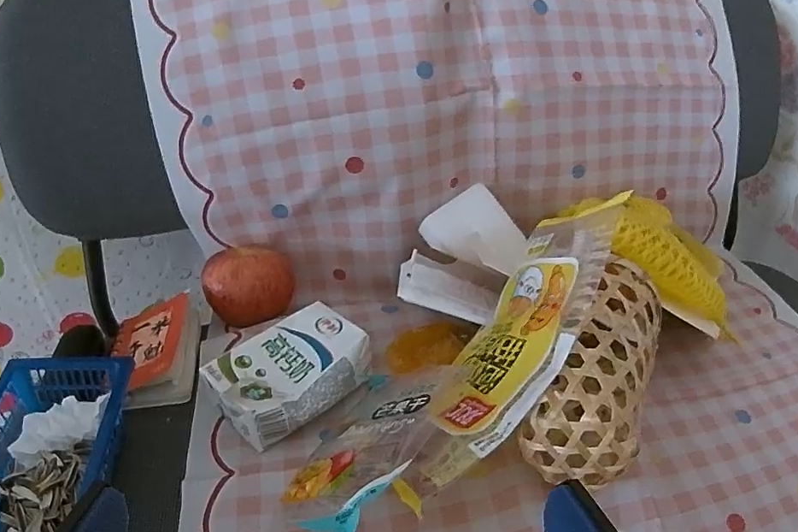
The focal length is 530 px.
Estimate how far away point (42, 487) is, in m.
0.28
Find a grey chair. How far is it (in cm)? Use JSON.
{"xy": [73, 144], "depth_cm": 39.3}
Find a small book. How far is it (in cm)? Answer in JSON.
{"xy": [159, 350], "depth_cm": 39.9}
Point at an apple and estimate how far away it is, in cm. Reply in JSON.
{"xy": [249, 283], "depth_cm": 43.8}
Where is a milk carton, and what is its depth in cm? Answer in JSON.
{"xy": [287, 375], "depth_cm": 36.1}
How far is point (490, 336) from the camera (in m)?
0.32
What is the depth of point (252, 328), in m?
0.45
